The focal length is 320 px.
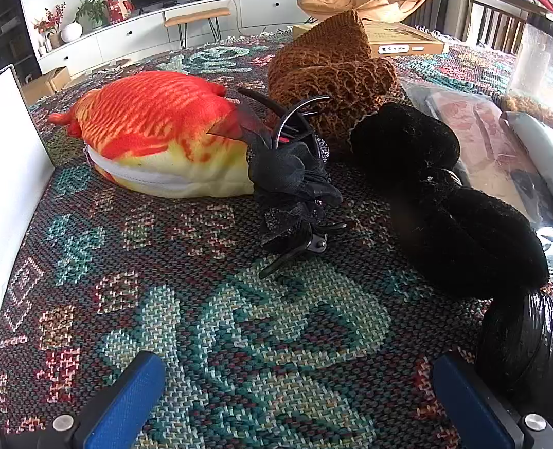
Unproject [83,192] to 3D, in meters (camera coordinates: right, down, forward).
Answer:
(-0.131, -0.026, 0.187)

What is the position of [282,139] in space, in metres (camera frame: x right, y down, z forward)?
(0.002, -0.036, 0.130)

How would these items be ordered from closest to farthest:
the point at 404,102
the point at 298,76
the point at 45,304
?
the point at 45,304
the point at 298,76
the point at 404,102

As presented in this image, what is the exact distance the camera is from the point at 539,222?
13.2 centimetres

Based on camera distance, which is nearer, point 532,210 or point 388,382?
point 388,382

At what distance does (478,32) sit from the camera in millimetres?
1670

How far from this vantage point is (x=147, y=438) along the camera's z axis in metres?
0.088

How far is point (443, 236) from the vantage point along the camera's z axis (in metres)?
0.105

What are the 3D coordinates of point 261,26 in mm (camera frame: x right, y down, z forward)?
(-147, -1640, 2244)

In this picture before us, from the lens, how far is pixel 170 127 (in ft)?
0.513

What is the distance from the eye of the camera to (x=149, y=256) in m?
0.144

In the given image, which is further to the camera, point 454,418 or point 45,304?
point 45,304

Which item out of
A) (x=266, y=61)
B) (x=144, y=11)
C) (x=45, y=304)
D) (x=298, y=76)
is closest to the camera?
(x=45, y=304)

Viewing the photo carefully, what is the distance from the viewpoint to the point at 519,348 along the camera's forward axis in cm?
7.0

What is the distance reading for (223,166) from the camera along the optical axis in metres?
0.151

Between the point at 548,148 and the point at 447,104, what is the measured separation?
9.0 centimetres

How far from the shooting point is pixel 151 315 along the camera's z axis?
0.123 meters

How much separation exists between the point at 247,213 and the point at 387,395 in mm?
106

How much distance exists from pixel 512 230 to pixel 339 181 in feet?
0.322

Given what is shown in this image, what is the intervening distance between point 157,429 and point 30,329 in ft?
0.297

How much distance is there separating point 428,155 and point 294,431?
0.129 meters

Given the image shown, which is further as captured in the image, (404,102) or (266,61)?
(266,61)
